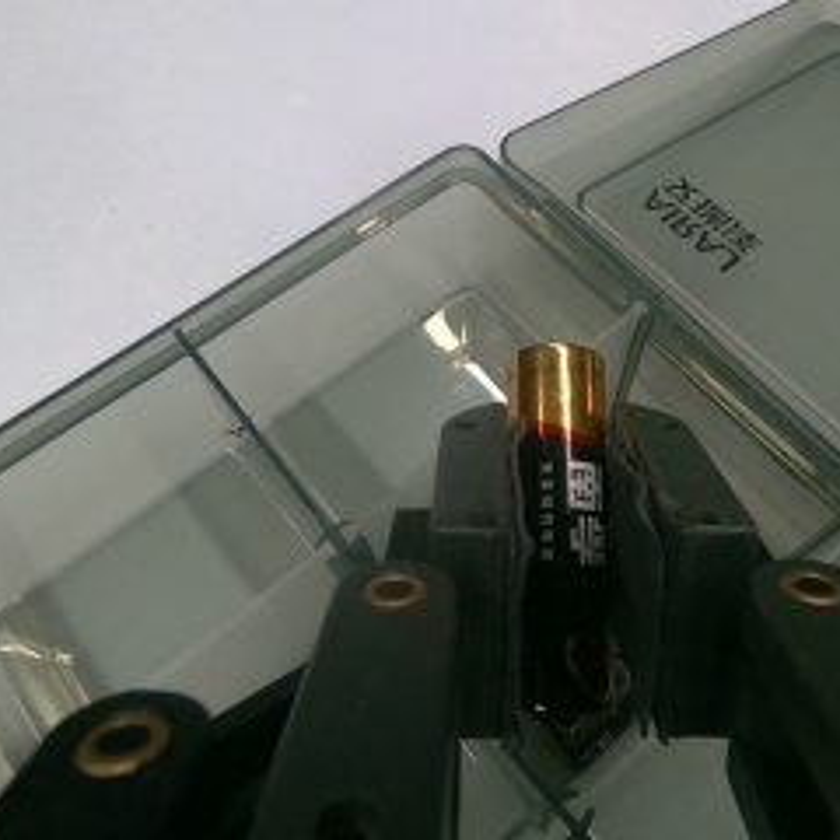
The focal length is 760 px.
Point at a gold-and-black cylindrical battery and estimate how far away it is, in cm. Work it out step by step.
Pixel: (554, 372)
Edge pixels: (555, 344), (564, 718)
Apparent span = sqrt((564 - 555)^2 + (718 - 344)^2) = 374 px
Real span ≈ 4.4 cm
Distance = focal length * real span / apparent span = 760 * 4.4 / 374 = 8.9 cm
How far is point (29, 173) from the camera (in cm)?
19.7
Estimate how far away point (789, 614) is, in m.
0.064
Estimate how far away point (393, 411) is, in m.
0.167
